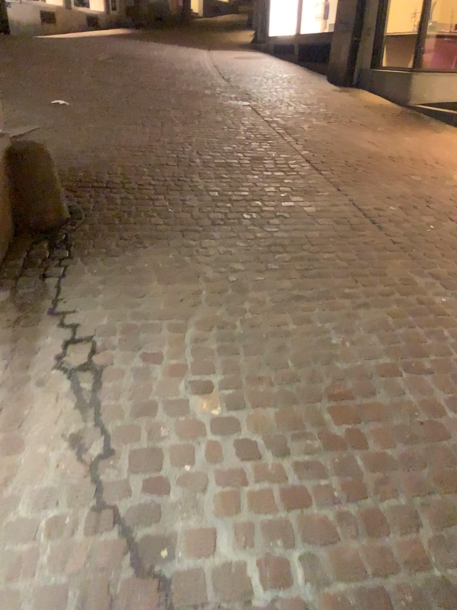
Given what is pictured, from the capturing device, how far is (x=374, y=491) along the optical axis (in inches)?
59.4

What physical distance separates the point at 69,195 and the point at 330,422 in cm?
246

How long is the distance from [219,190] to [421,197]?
157cm

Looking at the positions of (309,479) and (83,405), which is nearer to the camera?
(309,479)

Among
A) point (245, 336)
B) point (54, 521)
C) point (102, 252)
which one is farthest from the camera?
point (102, 252)

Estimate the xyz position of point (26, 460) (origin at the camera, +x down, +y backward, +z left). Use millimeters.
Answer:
(491, -1533, 612)

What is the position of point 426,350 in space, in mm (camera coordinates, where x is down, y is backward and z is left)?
(220, -2137, -842)

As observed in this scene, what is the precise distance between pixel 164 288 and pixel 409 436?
131cm

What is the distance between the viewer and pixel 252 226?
10.5 ft

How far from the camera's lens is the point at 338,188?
3961 millimetres

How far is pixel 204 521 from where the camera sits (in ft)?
4.56

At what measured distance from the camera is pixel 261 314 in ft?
7.60

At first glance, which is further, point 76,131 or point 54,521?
point 76,131

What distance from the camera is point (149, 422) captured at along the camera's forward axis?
171 centimetres

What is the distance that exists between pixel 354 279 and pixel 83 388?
1.54m

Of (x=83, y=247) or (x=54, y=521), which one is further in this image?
(x=83, y=247)

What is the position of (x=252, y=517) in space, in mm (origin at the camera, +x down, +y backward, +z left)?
(612, -1411, -69)

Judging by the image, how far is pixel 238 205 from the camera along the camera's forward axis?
3496 mm

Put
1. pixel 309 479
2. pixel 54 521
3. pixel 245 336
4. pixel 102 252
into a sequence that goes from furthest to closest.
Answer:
pixel 102 252
pixel 245 336
pixel 309 479
pixel 54 521

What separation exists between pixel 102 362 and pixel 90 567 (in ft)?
2.71

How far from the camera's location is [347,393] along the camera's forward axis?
6.19ft

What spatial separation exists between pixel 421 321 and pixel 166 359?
120 centimetres

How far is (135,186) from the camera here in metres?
3.67
